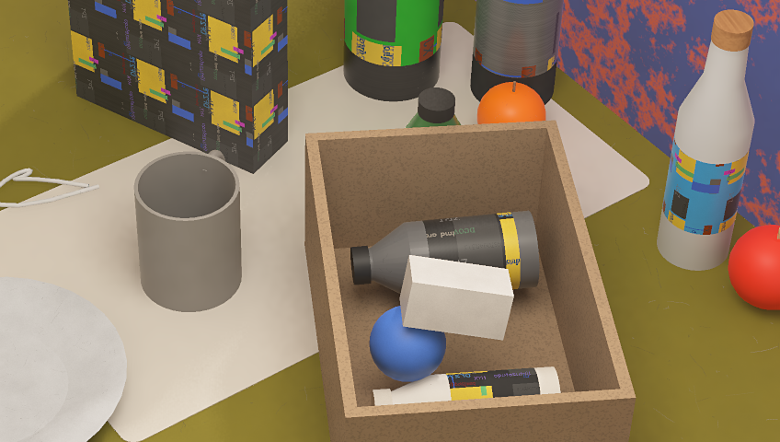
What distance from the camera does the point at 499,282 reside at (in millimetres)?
1441

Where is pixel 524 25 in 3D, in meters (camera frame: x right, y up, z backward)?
(0.116, 0.168, -1.709)

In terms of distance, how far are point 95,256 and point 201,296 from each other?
0.111 meters

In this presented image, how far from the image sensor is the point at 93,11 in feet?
5.548

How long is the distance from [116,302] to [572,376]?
36.6 cm

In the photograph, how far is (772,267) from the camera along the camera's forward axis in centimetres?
155.7

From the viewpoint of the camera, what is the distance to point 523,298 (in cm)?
159.5

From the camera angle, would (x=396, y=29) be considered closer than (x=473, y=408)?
No

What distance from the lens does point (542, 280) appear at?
1.611m

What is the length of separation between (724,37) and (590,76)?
27.47 inches

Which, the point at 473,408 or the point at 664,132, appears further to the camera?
the point at 664,132

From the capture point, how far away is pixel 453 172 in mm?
1591

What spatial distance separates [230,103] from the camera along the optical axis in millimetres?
1663

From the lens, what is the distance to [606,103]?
218.3cm

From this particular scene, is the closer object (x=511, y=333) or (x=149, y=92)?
(x=511, y=333)

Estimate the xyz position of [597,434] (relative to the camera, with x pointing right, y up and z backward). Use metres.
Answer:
(0.144, -0.148, -1.380)

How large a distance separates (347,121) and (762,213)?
0.504 metres

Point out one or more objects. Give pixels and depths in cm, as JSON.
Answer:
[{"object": "bottle", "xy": [709, 153], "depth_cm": 154.8}, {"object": "mug", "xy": [194, 246], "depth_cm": 152.9}]
